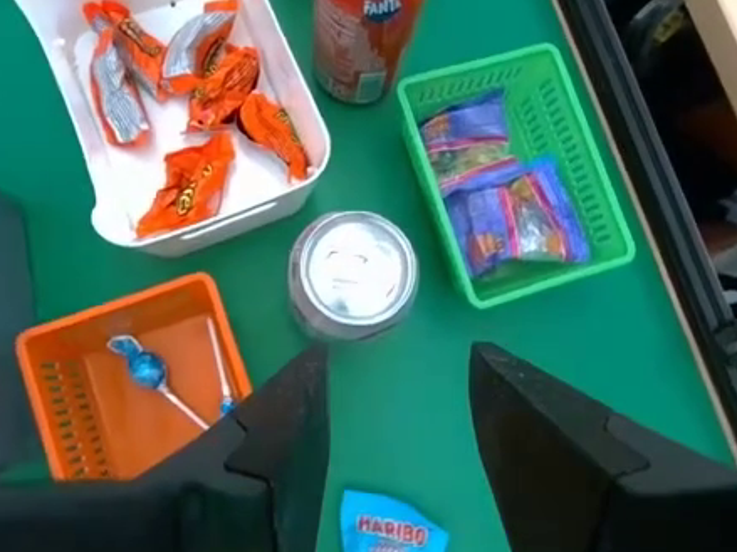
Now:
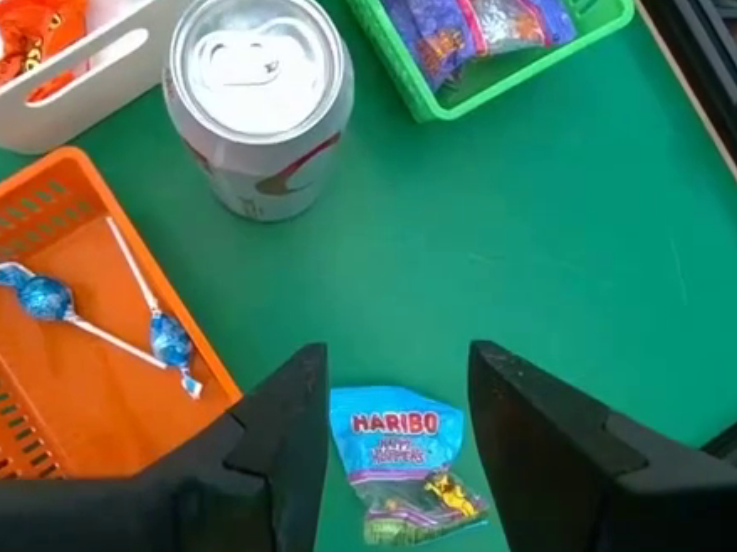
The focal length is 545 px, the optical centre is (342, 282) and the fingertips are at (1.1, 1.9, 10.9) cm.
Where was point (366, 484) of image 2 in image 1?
out of view
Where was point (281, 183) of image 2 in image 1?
[351, 341]
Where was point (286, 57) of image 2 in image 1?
[376, 268]
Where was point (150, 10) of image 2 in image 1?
[285, 195]
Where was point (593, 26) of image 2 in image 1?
[605, 256]
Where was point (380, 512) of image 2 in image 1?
out of view
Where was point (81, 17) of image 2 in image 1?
[226, 170]
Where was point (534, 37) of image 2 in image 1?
[558, 254]
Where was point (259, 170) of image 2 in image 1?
[341, 334]
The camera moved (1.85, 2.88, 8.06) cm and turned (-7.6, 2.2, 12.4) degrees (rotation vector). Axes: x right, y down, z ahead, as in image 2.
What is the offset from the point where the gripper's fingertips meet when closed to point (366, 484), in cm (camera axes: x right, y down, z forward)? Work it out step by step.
Same point in image 1: out of view, so can't triangulate
Depth by eye ~ 27.4 cm
Right of the camera = (x - centre x) * depth / focal length = (366 - 342) * 27.4 / 545 = 1.2 cm
Down from the camera = (y - centre y) * depth / focal length = (484 - 282) * 27.4 / 545 = 10.2 cm
Offset = (right, down, depth) - fingertips = (1.2, 10.2, 27.4) - (1.1, 1.9, 10.9) = (0.1, 8.3, 16.5) cm
Between the fingers? no
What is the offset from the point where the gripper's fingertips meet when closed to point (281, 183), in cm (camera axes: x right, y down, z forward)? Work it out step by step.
Same point in image 1: (351, 341)
Lens distortion: small
Corrected for the turn = (351, 341) rotated by (7.6, -2.2, -12.4) degrees = (335, 268)
Shift in y = 268 - 183 = 85 px
Pixels from centre = 268 - 282 = -14 px
Depth = (focal length * move down - pixels from centre * move ahead) / shift = (545 * 2.88 - (-14) * 8.06) / 85 = (1569.6 - (-112.84)) / 85 = 1682.44 / 85 = 19.8 cm
Right of the camera = (x - centre x) * depth / focal length = (281 - 342) * 19.8 / 545 = -2.2 cm
Down from the camera = (y - centre y) * depth / focal length = (183 - 282) * 19.8 / 545 = -3.6 cm
Offset = (right, down, depth) - fingertips = (-2.2, -3.6, 19.8) - (1.1, 1.9, 10.9) = (-3.3, -5.5, 8.9) cm
Between the fingers? no
